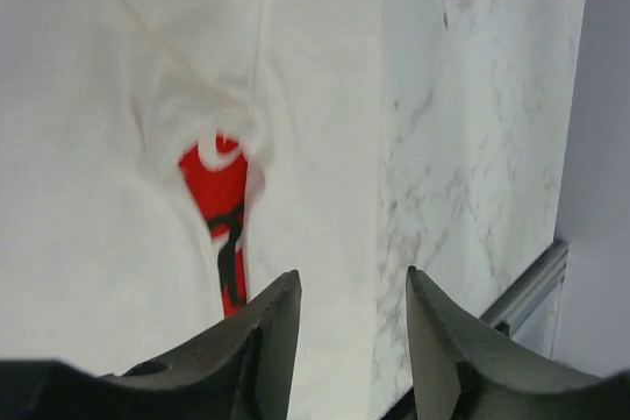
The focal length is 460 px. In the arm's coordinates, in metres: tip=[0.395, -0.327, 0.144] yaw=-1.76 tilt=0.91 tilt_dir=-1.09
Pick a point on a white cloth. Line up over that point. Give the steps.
White cloth: pixel (128, 48)
Where the gripper would land: (177, 194)
Error right in the image ~ -0.015 m
Error up in the image ~ 0.071 m
Image right, in the arm's axes = (cos(yaw), sin(yaw)) = (cos(-1.76), sin(-1.76)) = (-0.188, -0.982)
Image up, in the arm's axes = (-sin(yaw), cos(yaw)) = (0.982, -0.188)
Move = error right * image right + error up * image up = -0.015 * (-0.188, -0.982) + 0.071 * (0.982, -0.188) = (0.073, 0.001) m
Target = tip + move = (0.395, -0.327) + (0.073, 0.001) = (0.468, -0.326) m
Distance to move = sqrt(0.073**2 + 0.001**2) = 0.073 m
Already lined up (within 0.02 m)? 0.073 >= 0.02, so no
